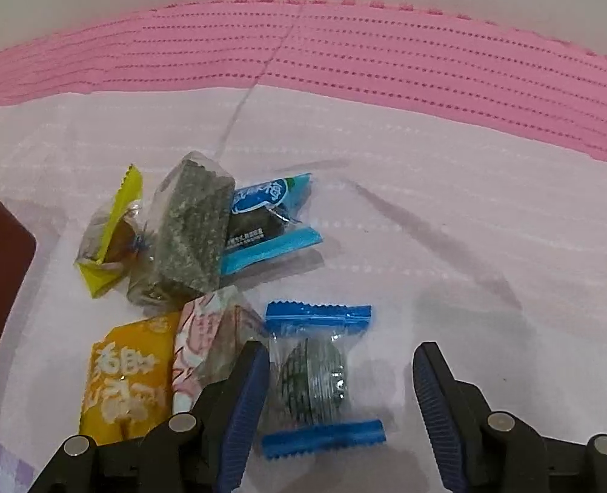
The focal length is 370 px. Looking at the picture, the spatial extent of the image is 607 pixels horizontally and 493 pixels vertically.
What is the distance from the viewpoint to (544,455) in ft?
0.186

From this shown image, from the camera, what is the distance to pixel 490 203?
176 mm

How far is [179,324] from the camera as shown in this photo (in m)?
0.124

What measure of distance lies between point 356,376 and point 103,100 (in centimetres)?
26.0

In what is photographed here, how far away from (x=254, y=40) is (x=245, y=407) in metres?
0.271

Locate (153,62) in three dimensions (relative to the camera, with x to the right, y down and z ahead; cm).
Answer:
(-12.5, -14.9, 26.2)

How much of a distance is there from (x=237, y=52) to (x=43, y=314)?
0.222 metres

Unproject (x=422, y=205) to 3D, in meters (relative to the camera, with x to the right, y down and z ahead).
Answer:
(0.058, -0.021, 0.176)

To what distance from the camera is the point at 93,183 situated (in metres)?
0.198

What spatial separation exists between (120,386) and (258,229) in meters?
0.080

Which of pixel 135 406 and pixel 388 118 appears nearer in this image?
pixel 135 406

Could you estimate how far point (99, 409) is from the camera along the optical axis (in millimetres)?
102

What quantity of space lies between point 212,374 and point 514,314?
12.7 centimetres

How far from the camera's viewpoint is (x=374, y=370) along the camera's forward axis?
13.8 cm

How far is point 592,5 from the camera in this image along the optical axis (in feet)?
0.696

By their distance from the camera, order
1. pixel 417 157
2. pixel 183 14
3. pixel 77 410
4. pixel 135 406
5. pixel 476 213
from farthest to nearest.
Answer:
pixel 183 14
pixel 417 157
pixel 476 213
pixel 77 410
pixel 135 406

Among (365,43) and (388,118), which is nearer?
(388,118)

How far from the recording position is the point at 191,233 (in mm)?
137

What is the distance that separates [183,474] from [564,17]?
409mm

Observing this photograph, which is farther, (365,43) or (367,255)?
(365,43)

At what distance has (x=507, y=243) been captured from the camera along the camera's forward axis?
0.163 m

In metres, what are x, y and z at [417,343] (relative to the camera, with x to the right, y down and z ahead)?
(0.045, 0.039, 0.143)

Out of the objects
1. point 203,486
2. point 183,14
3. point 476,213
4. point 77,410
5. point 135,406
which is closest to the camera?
point 203,486
